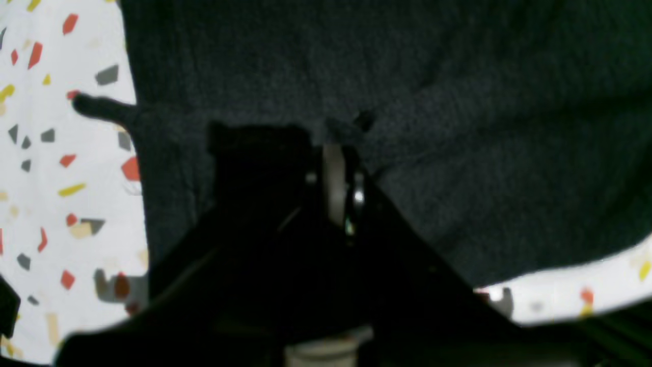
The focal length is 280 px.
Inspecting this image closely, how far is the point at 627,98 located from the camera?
13.7 centimetres

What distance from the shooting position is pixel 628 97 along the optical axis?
0.14 m

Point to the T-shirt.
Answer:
(458, 127)

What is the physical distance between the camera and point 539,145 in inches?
5.50

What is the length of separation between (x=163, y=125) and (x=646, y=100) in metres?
0.25

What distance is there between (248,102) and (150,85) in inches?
2.29

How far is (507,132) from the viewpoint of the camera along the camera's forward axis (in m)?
0.14

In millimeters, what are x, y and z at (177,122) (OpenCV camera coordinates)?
(-83, -35, 148)

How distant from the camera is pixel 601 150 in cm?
13.8

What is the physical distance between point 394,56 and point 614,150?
0.12m

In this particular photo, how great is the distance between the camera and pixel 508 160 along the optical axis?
0.459 feet

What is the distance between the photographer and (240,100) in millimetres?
148

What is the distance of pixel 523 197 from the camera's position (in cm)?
14.2

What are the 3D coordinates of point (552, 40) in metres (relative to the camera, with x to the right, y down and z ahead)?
(0.112, -0.074, 0.138)
